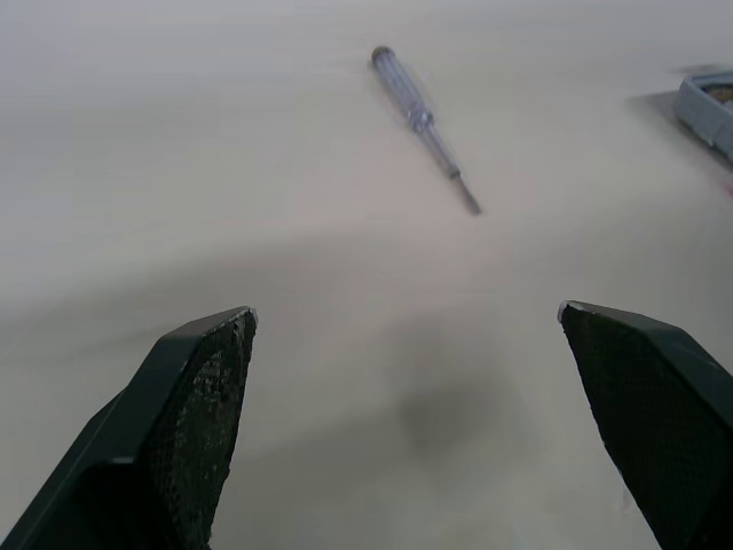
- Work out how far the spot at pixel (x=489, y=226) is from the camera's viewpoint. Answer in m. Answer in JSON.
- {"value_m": 0.175}
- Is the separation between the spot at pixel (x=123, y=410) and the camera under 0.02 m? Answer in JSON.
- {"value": false}
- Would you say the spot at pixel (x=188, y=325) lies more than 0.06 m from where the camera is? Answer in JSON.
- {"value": true}
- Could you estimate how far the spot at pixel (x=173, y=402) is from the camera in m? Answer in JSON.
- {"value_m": 0.061}
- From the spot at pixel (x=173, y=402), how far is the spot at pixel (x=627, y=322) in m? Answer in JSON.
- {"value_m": 0.074}
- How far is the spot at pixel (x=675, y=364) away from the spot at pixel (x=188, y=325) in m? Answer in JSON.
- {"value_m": 0.079}
